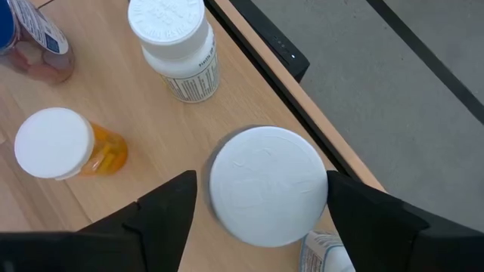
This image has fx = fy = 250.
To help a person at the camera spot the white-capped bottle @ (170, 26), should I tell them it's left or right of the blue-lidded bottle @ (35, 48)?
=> right
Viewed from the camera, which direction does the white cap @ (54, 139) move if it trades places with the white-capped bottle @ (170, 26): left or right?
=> right
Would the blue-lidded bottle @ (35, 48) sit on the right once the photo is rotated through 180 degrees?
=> yes
